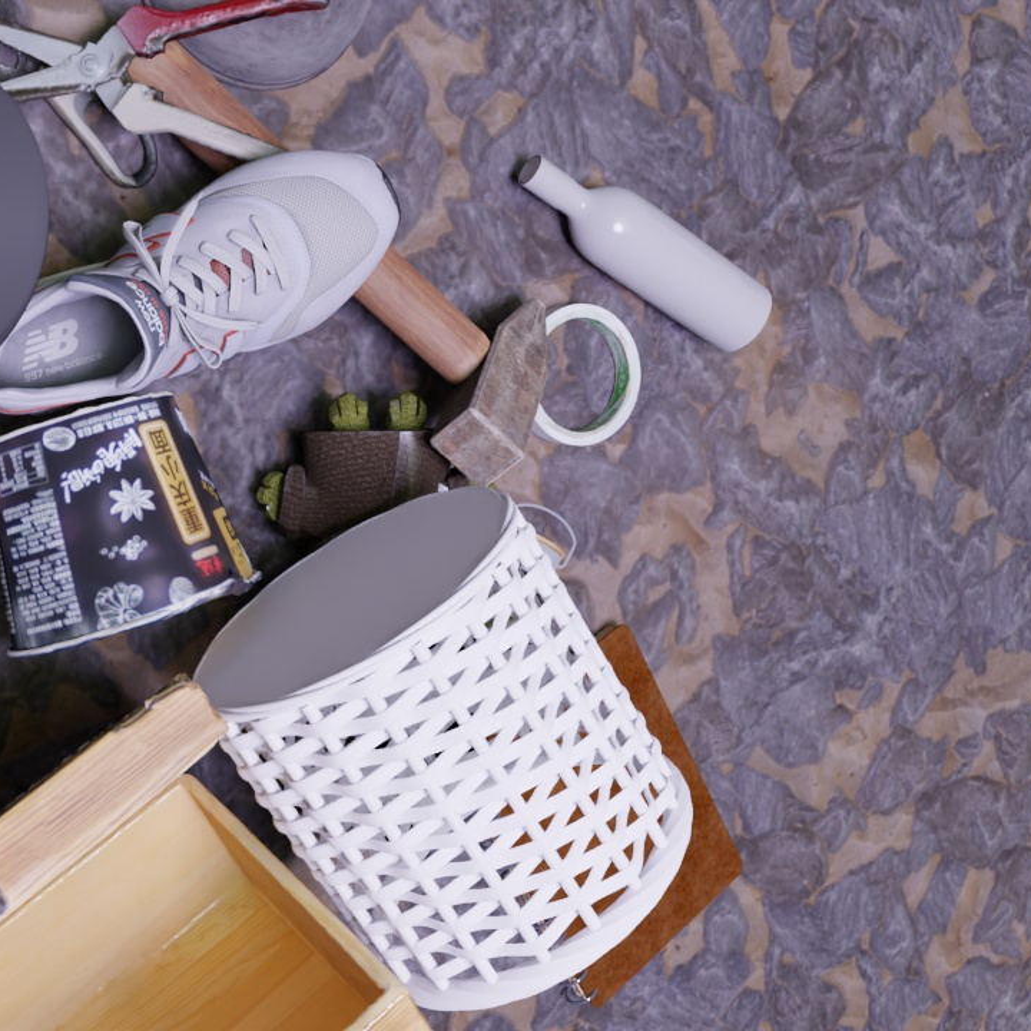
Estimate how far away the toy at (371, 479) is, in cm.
77.2
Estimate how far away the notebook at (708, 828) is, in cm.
90.9
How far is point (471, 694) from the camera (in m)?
0.80
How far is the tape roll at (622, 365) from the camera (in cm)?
86.7
